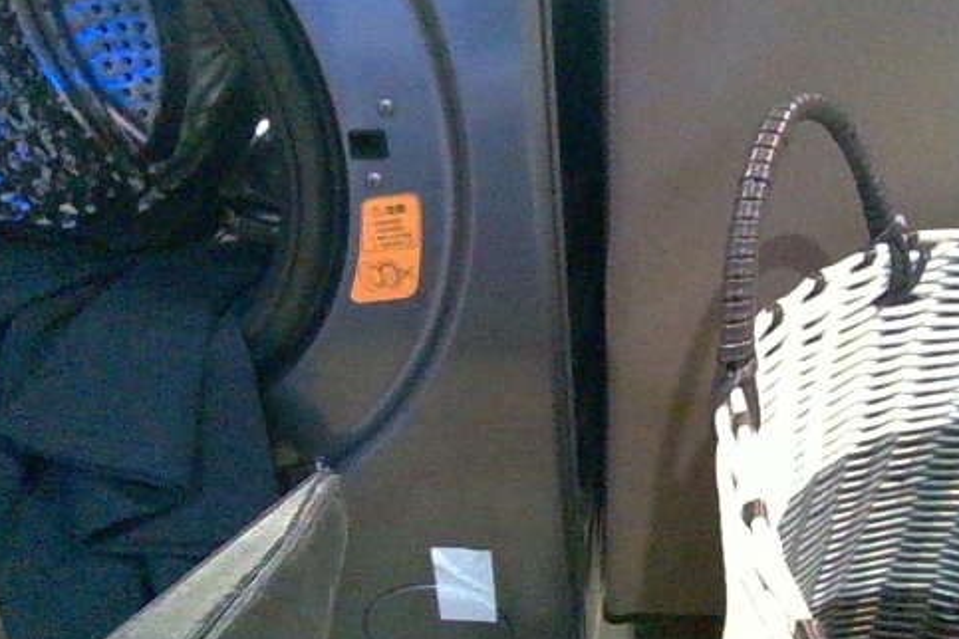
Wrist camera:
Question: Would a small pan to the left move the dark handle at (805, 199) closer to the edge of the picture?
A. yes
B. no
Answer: A

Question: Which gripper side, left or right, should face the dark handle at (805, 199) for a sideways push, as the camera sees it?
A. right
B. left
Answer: A

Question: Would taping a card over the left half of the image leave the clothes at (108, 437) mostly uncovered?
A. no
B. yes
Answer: A

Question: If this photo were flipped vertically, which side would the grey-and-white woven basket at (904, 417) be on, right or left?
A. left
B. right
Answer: B

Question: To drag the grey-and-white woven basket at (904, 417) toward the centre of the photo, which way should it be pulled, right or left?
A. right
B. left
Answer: B

